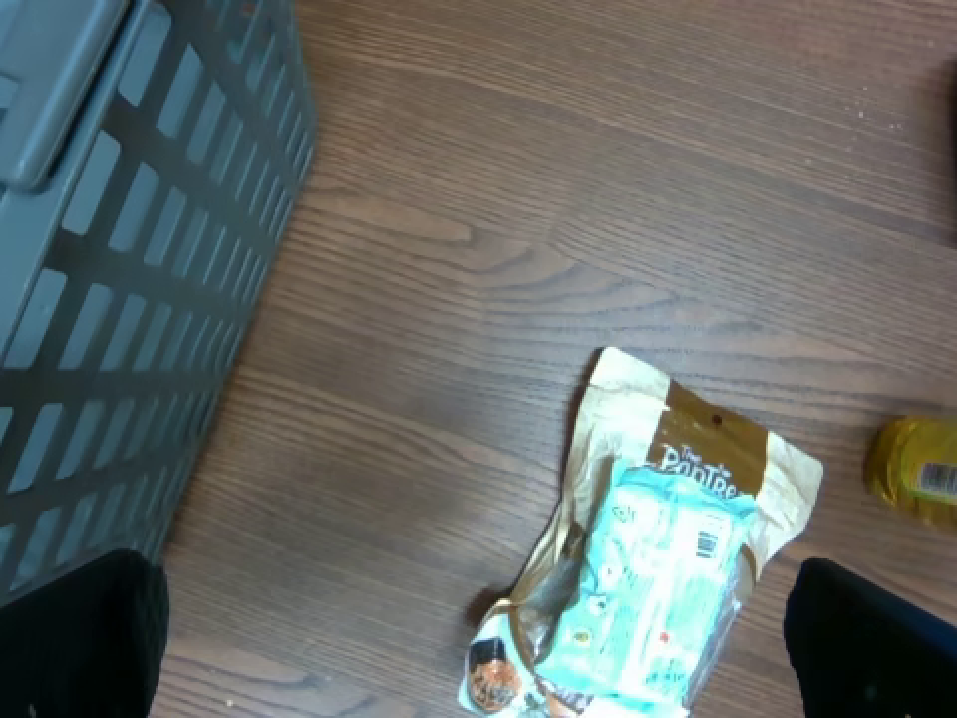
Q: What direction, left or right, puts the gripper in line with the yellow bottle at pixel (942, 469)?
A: Right.
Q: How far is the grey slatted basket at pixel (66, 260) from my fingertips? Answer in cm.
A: 14.0 cm.
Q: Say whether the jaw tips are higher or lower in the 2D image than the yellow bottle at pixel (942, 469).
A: Lower.
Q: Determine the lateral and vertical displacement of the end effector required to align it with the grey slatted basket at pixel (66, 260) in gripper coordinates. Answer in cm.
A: 10.4 cm to the left, 2.2 cm up.
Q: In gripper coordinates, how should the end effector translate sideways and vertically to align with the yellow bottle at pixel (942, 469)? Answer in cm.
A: 25.3 cm to the right, 13.0 cm down.
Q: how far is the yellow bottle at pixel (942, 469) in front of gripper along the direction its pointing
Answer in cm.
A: 21.0 cm.
